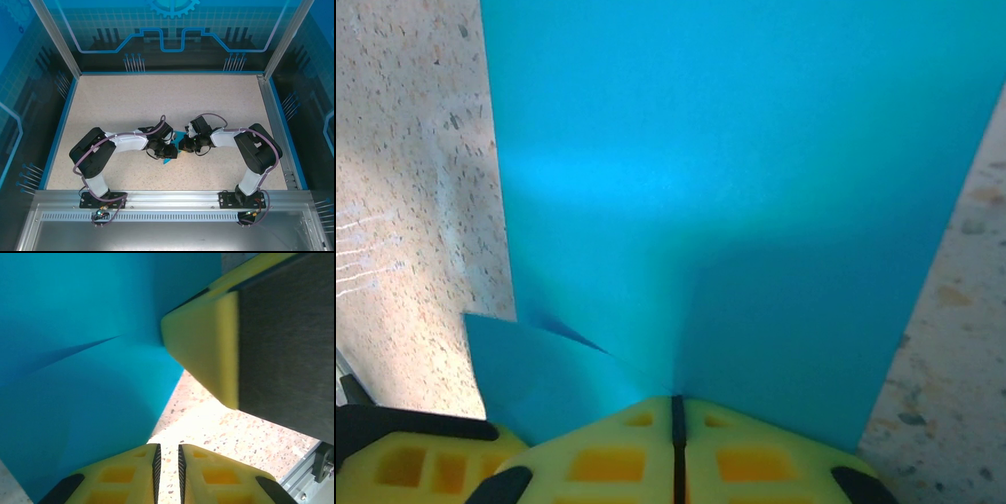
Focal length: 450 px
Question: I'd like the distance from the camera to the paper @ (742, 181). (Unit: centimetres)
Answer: 6.7 centimetres.

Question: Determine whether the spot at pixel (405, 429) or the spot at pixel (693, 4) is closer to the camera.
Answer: The spot at pixel (693, 4).

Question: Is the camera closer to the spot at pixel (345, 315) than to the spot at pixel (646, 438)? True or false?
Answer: False.

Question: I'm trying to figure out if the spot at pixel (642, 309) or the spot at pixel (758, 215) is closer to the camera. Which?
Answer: The spot at pixel (758, 215).

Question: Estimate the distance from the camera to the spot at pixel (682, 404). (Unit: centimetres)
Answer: 8.3 centimetres.

